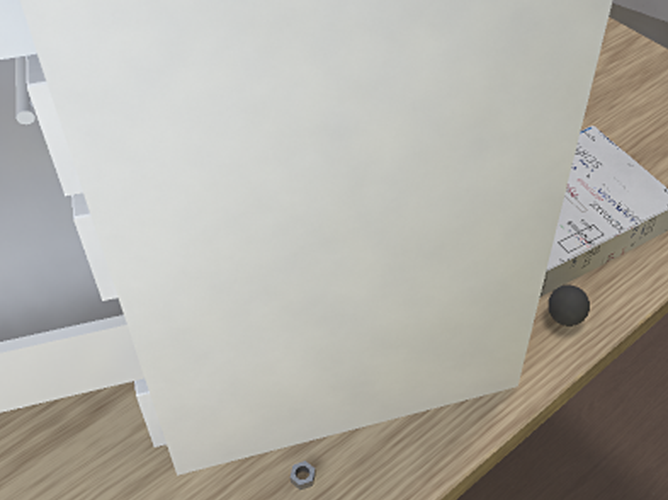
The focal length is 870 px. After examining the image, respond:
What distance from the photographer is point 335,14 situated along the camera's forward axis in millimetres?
375

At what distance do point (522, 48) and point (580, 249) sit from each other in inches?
13.12

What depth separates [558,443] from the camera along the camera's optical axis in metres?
1.499

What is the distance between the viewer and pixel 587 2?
406 millimetres

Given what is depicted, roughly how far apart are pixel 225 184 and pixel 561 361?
36.5cm

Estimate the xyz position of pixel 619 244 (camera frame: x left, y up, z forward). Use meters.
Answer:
(-0.246, 0.005, 0.739)

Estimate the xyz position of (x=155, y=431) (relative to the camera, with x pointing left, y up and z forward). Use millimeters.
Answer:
(124, -126, 617)

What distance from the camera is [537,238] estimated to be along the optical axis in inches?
21.13

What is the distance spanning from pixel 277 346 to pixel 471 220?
0.477 ft

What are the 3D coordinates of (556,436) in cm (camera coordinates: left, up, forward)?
(-38.7, -32.3, 150.7)

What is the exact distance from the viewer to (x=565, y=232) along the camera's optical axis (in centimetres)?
72.8

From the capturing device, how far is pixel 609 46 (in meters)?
0.954

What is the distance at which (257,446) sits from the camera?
63.3cm

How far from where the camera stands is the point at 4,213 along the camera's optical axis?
0.666 meters

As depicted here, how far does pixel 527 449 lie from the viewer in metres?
1.492
